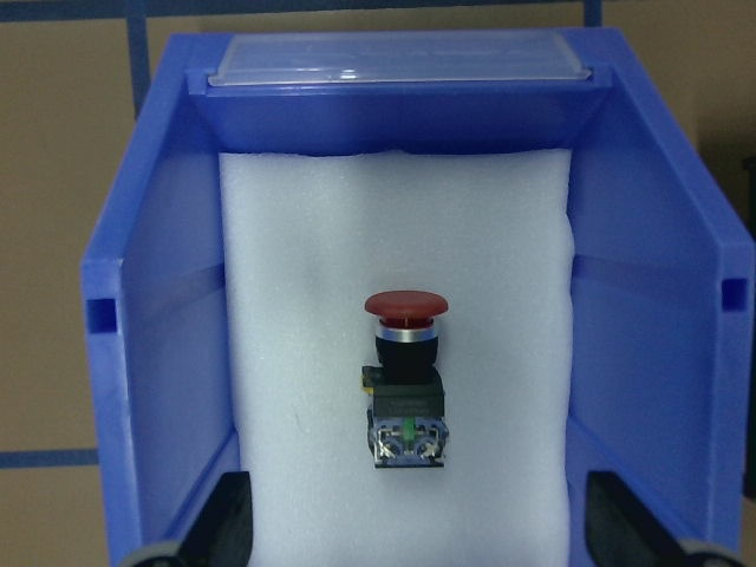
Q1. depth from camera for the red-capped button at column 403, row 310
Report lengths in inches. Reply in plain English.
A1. The estimated depth of the red-capped button at column 403, row 310 from the camera is 9.6 in.

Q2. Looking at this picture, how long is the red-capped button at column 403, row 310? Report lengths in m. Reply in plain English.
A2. The actual length of the red-capped button at column 403, row 310 is close to 0.037 m.

